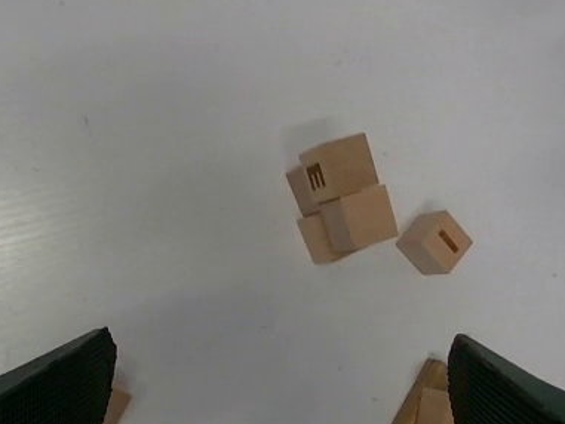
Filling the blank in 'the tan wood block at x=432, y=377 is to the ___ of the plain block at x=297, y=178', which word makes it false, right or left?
left

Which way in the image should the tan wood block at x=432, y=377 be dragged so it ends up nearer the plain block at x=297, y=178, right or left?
left

